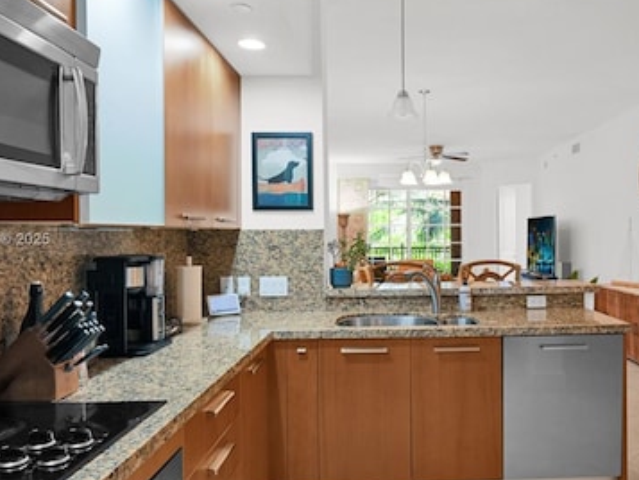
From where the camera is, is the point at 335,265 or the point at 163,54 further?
the point at 335,265

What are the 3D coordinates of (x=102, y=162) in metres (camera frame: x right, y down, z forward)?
(-0.60, -0.22, 1.64)

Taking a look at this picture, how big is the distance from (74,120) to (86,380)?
31.3 inches

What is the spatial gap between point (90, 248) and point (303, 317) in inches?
41.2

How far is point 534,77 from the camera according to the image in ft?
15.4

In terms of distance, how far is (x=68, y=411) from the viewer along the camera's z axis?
4.66 ft

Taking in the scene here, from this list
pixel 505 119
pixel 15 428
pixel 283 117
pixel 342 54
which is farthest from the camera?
pixel 505 119

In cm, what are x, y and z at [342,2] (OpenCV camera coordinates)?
(16, -143, 326)

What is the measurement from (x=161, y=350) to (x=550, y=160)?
7.88 m

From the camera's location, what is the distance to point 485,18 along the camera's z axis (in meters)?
3.43

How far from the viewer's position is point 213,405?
167cm

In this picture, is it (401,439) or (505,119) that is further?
(505,119)

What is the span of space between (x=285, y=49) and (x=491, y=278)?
7.95 ft

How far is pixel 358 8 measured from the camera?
3.33m

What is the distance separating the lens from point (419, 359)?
91.8 inches

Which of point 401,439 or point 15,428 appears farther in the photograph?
point 401,439

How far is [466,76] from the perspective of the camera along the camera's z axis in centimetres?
474

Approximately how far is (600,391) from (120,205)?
2077 mm

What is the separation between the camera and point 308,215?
3.06 metres

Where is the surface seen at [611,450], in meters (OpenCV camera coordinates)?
(1.32, 0.95, 2.27)

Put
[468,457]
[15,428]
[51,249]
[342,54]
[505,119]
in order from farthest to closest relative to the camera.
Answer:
[505,119] → [342,54] → [468,457] → [51,249] → [15,428]

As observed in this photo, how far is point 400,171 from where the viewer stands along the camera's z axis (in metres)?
10.1

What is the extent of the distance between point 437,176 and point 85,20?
19.6 feet
